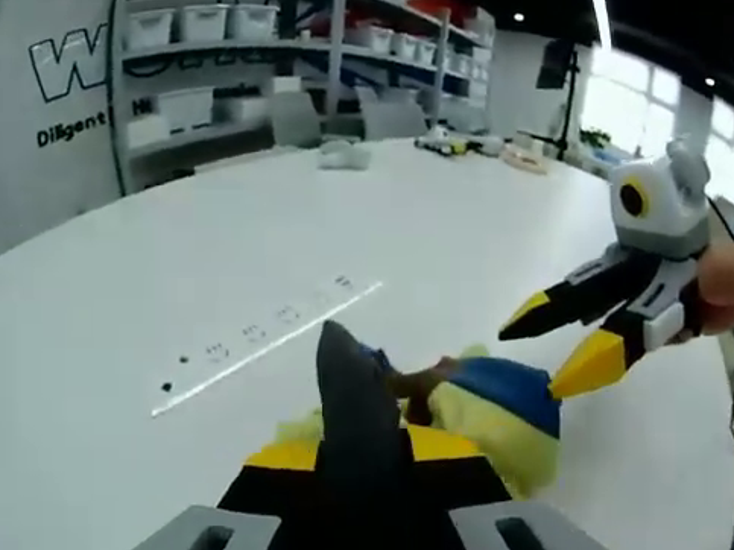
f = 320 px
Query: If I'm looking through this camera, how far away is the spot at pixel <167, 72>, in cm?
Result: 162.2 cm, roughly.
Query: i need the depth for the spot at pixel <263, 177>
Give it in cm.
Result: Close to 69.8 cm.
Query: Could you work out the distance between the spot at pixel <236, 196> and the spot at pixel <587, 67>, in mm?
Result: About 5934 mm.
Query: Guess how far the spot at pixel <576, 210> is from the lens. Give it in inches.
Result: Roughly 29.4 in from the viewpoint.
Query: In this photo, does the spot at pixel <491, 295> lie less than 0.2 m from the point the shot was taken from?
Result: no
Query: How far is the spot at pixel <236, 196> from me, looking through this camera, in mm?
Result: The camera is 587 mm from the spot at pixel <236, 196>.
